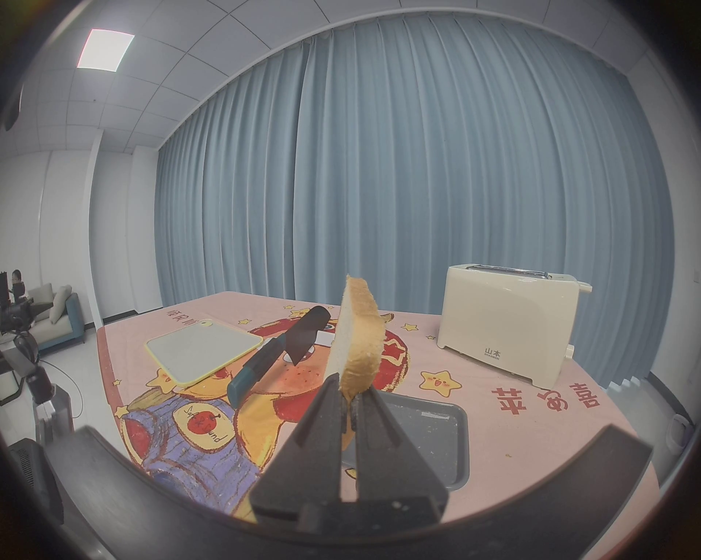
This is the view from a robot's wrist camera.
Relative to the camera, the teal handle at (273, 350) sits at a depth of 0.253 m.
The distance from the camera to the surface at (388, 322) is 0.478 m.
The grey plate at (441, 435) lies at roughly 0.153 m from the camera.
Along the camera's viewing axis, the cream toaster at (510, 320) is 0.219 m out.
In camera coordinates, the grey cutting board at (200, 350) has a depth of 0.308 m.
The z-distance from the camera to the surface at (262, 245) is 1.321 m.
